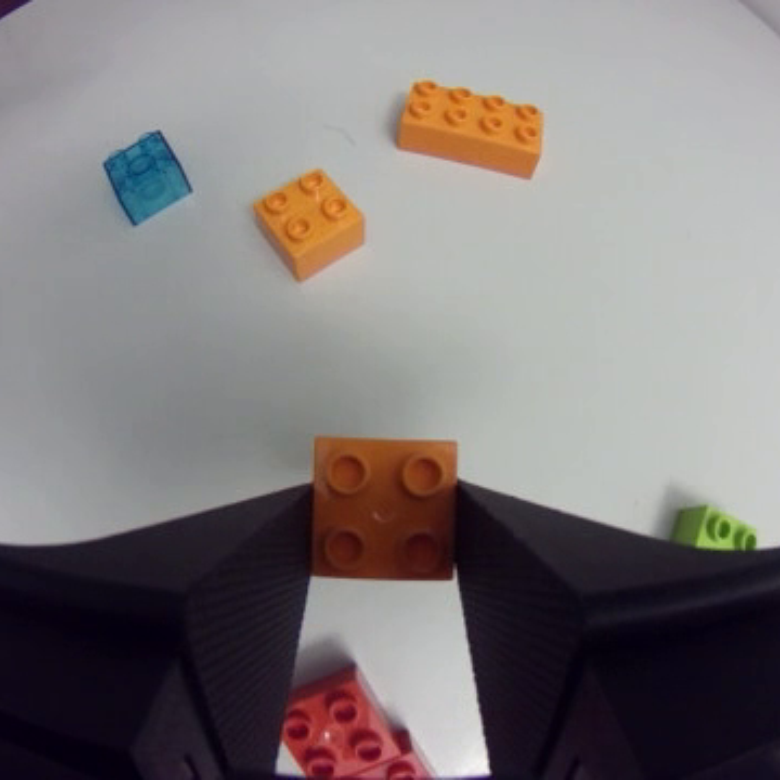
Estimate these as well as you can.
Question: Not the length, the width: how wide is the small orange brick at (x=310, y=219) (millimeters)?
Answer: 31 mm

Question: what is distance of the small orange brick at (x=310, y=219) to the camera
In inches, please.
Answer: 6.8 in

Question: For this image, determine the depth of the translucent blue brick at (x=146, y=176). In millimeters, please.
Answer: 182 mm

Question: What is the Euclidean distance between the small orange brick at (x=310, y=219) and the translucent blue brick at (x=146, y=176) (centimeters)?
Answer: 8.1 cm

